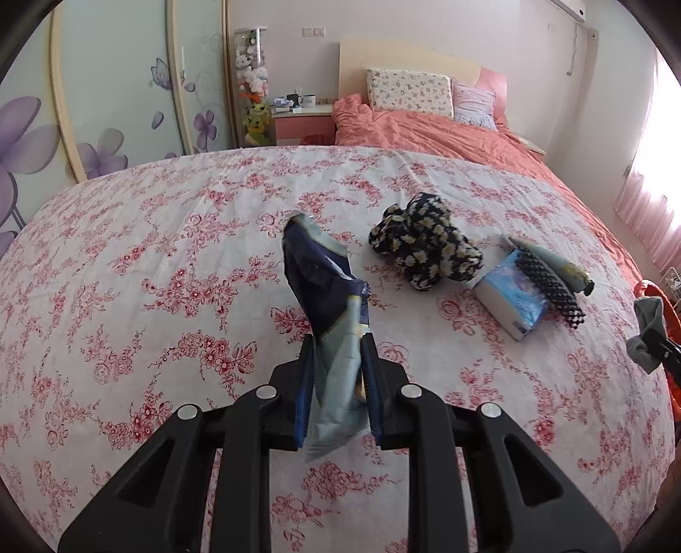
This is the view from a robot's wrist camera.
From the lens, the surface at (127, 190) is about 11.2in away.
The surface at (384, 437) lies at a distance from the surface at (175, 352) of about 5.4in.
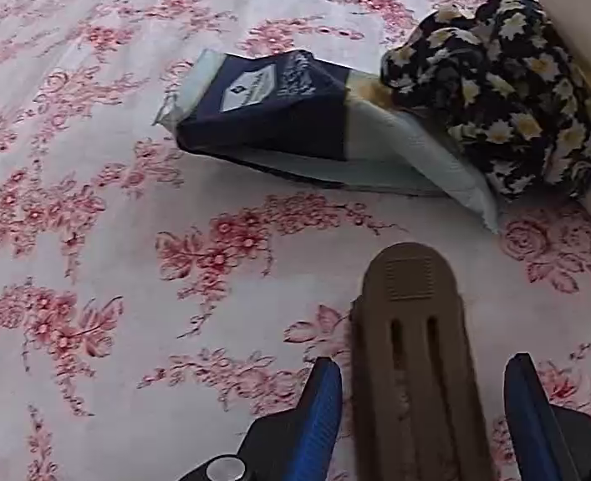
From the lens, the surface at (503, 439) is about 4.4in away.
The surface at (253, 50) lies at a distance from the surface at (503, 130) of about 5.7in.
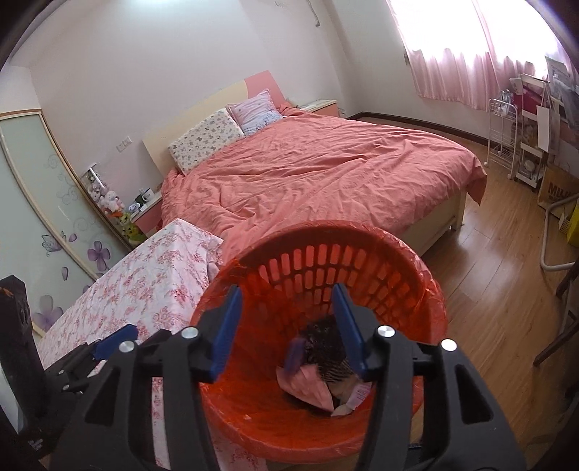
From the lens, the surface at (211, 155) is about 72.0in away.
The surface at (422, 313) lies at a distance from the surface at (296, 84) of about 106.2in.
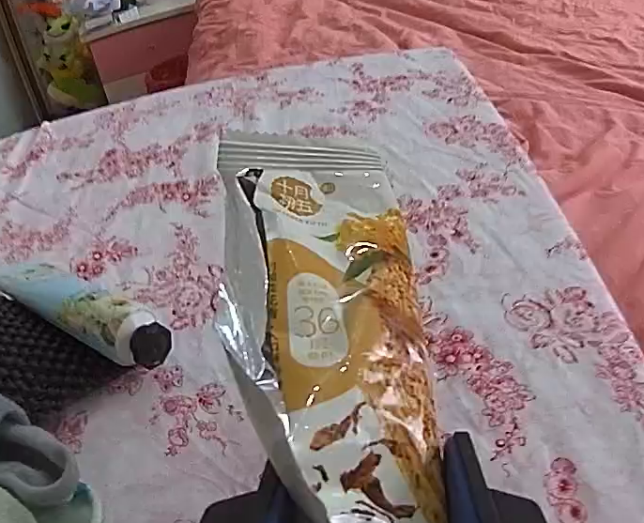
From the lens, the surface at (18, 302) is about 9.2in away.
The surface at (514, 371) lies at a distance from the surface at (272, 267) of about 4.0in.
